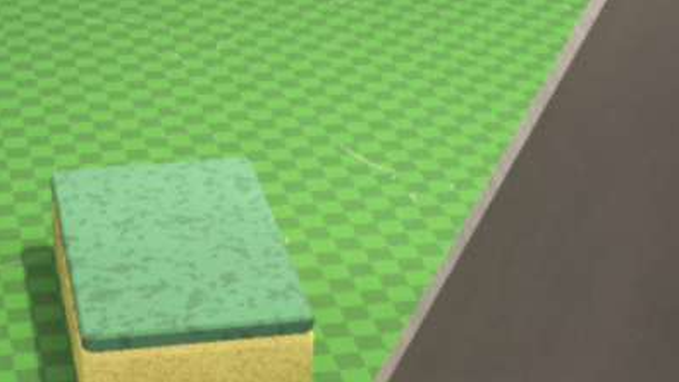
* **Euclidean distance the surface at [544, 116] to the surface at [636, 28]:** 3.9 cm
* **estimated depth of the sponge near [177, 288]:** 49.3 cm
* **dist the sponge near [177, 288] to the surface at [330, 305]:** 6.5 cm
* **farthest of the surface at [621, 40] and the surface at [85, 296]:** the surface at [85, 296]
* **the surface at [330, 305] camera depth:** 54.1 cm
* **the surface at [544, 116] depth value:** 42.5 cm
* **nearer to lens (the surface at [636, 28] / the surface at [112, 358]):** the surface at [636, 28]
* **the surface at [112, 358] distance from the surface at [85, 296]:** 2.3 cm
